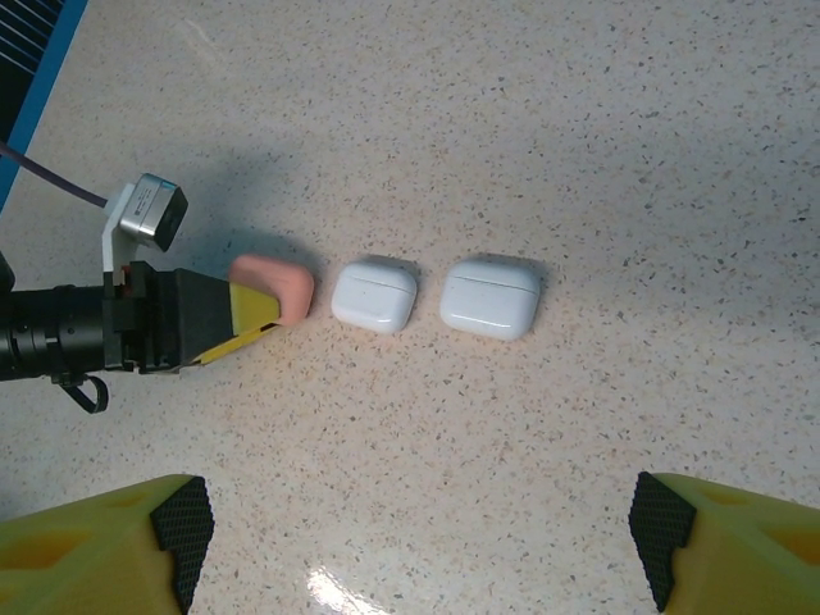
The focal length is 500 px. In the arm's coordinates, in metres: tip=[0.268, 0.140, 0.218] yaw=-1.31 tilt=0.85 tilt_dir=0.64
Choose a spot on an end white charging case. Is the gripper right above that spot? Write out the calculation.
End white charging case: at (490, 297)
Where the gripper would land: (567, 480)
Error right in the picture ~ -0.031 m
Error up in the picture ~ 0.105 m
Picture right, in the arm's axes = (cos(yaw), sin(yaw)) = (cos(-1.31), sin(-1.31)) = (0.258, -0.966)
Picture up, in the arm's axes = (-sin(yaw), cos(yaw)) = (0.966, 0.258)
Move = error right * picture right + error up * picture up = -0.031 * (0.258, -0.966) + 0.105 * (0.966, 0.258) = (0.093, 0.057) m
Goal = tip + move = (0.268, 0.140) + (0.093, 0.057) = (0.361, 0.197) m
Length of the move = sqrt(0.093**2 + 0.057**2) = 0.109 m
Lined up (within 0.02 m)? 0.109 >= 0.02, so no
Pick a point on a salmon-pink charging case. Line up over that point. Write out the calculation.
Salmon-pink charging case: at (277, 282)
Where the gripper would land: (567, 480)
Error right in the picture ~ -0.179 m
Error up in the picture ~ 0.134 m
Picture right, in the arm's axes = (cos(yaw), sin(yaw)) = (cos(-1.31), sin(-1.31)) = (0.258, -0.966)
Picture up, in the arm's axes = (-sin(yaw), cos(yaw)) = (0.966, 0.258)
Move = error right * picture right + error up * picture up = -0.179 * (0.258, -0.966) + 0.134 * (0.966, 0.258) = (0.083, 0.207) m
Goal = tip + move = (0.268, 0.140) + (0.083, 0.207) = (0.351, 0.347) m
Length of the move = sqrt(0.083**2 + 0.207**2) = 0.223 m
Lined up before moving (within 0.02 m)? 0.223 >= 0.02, so no
